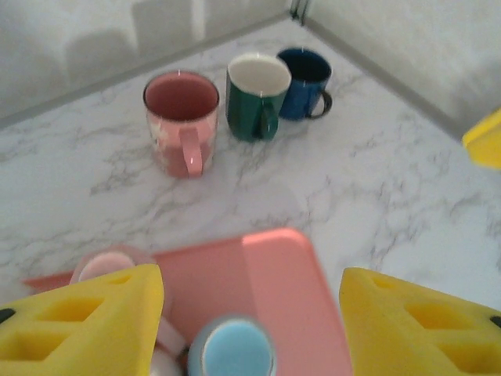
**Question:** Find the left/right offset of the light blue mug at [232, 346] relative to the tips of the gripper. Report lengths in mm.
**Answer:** 16 mm left.

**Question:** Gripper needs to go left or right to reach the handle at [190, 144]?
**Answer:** Left.

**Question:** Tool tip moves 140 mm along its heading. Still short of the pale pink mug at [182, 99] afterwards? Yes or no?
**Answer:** Yes.

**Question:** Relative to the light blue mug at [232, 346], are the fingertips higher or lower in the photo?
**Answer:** Higher.

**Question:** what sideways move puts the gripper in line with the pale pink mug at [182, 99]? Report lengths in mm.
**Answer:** 93 mm left.

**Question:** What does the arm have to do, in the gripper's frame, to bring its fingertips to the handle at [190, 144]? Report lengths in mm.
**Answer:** 68 mm left, 50 mm down and 239 mm forward.

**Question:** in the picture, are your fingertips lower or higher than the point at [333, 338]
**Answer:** Higher.

